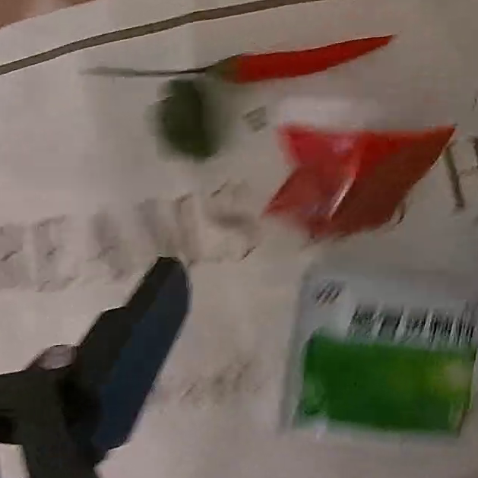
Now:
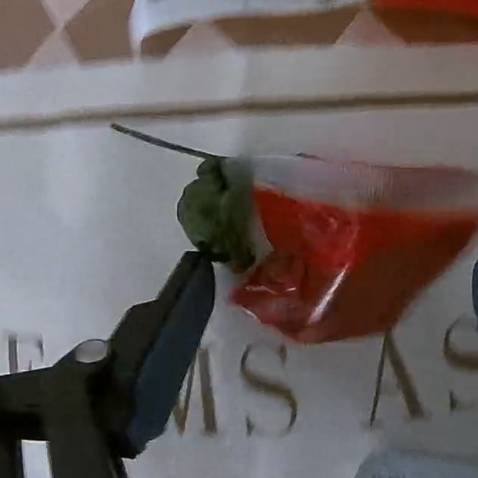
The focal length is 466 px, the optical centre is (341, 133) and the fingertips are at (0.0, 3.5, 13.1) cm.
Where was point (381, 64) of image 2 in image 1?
out of view
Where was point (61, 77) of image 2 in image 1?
[52, 20]
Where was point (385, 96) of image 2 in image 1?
out of view
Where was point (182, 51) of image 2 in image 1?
out of view
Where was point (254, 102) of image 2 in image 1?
[203, 10]
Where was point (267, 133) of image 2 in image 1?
[215, 34]
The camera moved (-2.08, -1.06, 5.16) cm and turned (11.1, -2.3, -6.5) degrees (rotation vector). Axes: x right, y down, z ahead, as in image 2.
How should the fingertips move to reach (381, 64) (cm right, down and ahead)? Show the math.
In image 1: out of view, so can't triangulate
Depth by eye ≈ 17.5 cm
Right of the camera = (x - centre x) * depth / focal length = (381 - 341) * 17.5 / 466 = 1.5 cm
Down from the camera = (y - centre y) * depth / focal length = (64 - 133) * 17.5 / 466 = -2.6 cm
Offset = (right, down, depth) - fingertips = (1.5, -2.6, 17.5) - (0.0, 3.5, 13.1) = (1.5, -6.1, 4.4) cm
Between the fingers? no
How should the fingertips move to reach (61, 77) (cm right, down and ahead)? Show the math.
In image 1: (52, 20)
Lens distortion: too large to triangulate
Depth by eye ≈ 16.2 cm
Right of the camera ≈ -11.2 cm
Down from the camera ≈ -2.2 cm
Offset = (right, down, depth) - fingertips = (-11.2, -2.2, 16.2) - (0.0, 3.5, 13.1) = (-11.2, -5.7, 3.1) cm
Between the fingers? no
